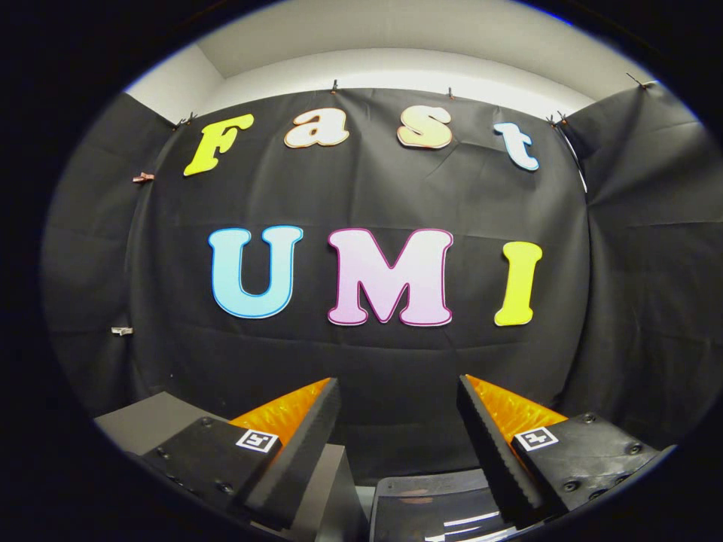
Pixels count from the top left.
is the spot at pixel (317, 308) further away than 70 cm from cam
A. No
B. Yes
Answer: A. No
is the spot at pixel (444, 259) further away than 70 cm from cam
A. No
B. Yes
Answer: A. No
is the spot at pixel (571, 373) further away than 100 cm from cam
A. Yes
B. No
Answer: B. No
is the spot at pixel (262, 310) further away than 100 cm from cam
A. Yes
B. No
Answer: B. No
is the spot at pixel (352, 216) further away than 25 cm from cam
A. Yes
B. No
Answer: A. Yes
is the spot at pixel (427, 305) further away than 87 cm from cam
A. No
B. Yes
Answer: A. No
